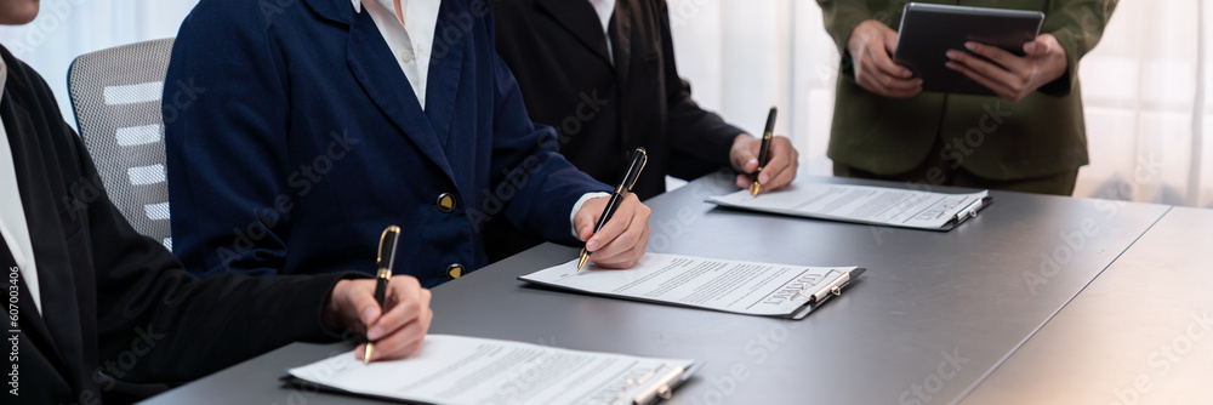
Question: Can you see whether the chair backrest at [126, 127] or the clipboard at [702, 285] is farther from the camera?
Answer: the chair backrest

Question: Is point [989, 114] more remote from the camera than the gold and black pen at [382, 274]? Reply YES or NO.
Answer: YES

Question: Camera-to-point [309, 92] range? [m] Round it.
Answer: 1.8 m

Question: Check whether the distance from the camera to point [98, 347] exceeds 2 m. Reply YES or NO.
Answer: NO

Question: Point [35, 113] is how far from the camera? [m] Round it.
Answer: 1.6 m

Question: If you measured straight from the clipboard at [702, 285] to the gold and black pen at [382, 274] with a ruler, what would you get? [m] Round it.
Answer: 0.3 m

